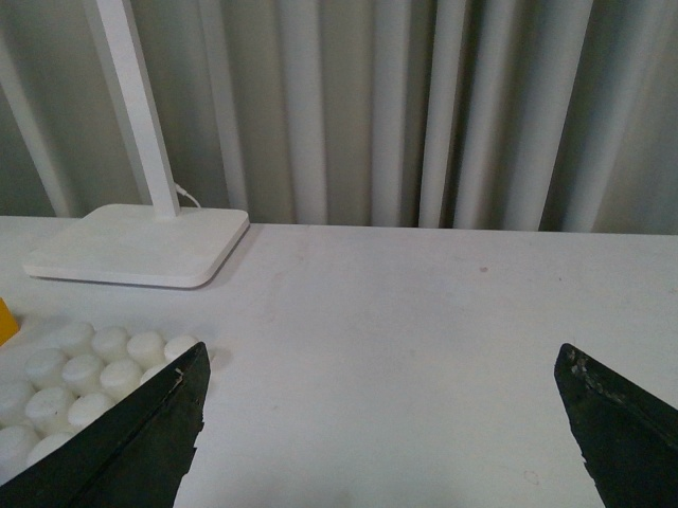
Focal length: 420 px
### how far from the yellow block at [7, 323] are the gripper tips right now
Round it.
0.39 m

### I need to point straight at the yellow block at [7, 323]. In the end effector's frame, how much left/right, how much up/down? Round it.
left by 0.29 m / down by 0.16 m

